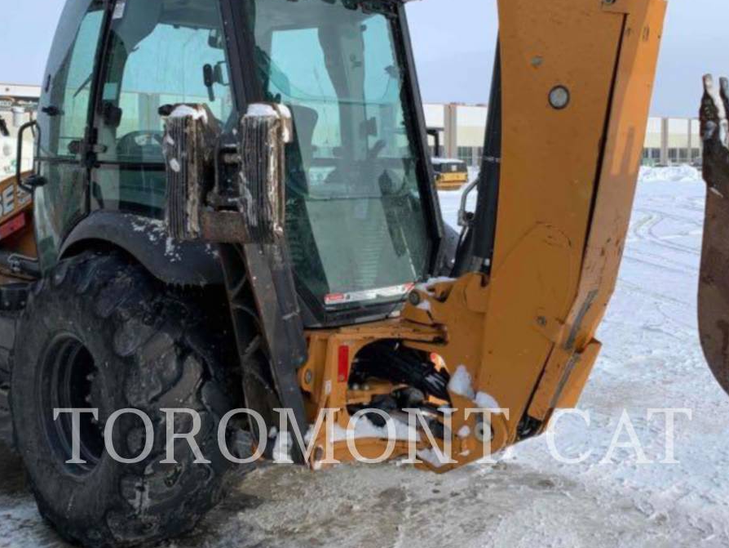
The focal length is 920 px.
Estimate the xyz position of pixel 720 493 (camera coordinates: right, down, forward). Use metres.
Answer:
(1.61, 0.99, 4.26)

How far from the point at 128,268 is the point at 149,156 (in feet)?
1.83

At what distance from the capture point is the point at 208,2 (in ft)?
11.9

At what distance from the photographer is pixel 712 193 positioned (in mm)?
2708

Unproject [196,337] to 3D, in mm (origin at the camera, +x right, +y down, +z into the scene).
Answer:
(-647, 243, 3532)

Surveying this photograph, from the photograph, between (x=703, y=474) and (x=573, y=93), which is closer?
(x=573, y=93)

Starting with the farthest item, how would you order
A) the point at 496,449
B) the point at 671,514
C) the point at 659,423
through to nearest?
the point at 659,423 > the point at 671,514 > the point at 496,449

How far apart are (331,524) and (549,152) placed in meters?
1.98

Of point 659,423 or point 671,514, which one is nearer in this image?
point 671,514

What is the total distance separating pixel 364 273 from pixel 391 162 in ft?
1.95

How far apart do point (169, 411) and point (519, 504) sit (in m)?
1.71

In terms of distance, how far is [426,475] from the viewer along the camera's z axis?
4.63m

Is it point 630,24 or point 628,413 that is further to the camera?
point 628,413

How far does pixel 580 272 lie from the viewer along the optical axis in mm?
2939

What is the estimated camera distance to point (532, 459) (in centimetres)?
477

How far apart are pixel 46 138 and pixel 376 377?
7.41ft

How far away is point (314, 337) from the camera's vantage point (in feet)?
11.2

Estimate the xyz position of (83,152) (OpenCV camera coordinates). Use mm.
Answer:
(-1318, -570, 4242)

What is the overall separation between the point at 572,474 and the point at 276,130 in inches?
98.1

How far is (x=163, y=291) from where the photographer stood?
3.55 m

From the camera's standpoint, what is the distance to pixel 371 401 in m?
3.67

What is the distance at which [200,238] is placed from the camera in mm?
3168

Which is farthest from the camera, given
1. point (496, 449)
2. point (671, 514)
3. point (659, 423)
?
point (659, 423)
